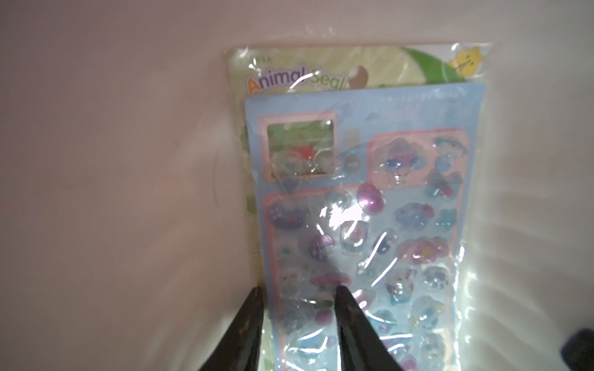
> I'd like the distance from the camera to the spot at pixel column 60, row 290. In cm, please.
8.8
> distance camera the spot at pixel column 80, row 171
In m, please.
0.081
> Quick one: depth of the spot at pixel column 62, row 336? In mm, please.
91
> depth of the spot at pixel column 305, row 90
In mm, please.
79
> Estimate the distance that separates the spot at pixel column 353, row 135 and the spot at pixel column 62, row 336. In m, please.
0.150
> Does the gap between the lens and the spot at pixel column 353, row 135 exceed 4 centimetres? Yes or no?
Yes.
